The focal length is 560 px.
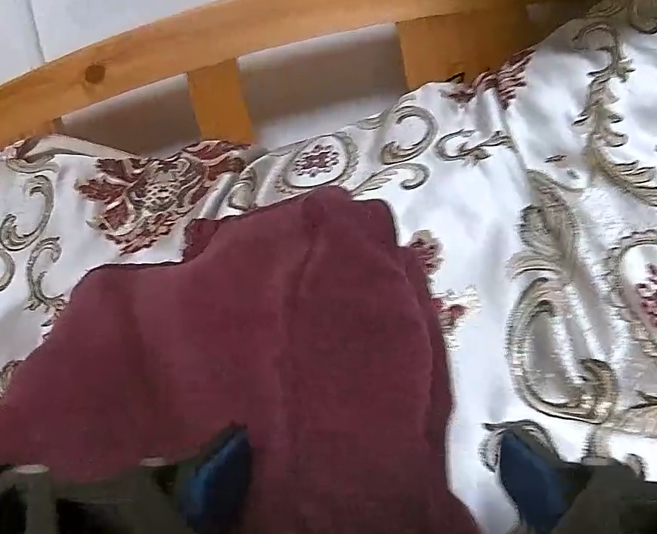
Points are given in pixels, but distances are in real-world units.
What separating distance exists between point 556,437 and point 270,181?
11.63 inches

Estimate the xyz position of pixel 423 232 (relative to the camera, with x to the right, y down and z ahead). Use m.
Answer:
(0.049, -0.018, 0.288)

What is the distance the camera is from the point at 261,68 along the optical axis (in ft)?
1.565

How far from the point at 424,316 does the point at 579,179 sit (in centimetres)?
15.8

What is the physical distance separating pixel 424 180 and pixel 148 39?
287 millimetres

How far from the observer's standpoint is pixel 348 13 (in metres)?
0.445

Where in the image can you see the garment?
(278,351)

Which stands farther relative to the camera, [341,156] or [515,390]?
[341,156]

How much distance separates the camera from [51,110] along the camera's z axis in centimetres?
47.9

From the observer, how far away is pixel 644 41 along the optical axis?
0.310 meters

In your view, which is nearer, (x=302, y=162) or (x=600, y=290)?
(x=600, y=290)

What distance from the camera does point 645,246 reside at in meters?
0.243

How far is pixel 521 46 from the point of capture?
45.0 centimetres

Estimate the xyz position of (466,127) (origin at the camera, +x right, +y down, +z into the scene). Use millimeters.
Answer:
(95, -99, 379)

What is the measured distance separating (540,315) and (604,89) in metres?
0.174

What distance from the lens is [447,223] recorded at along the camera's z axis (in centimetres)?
29.0

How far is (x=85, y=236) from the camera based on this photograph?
43.3cm
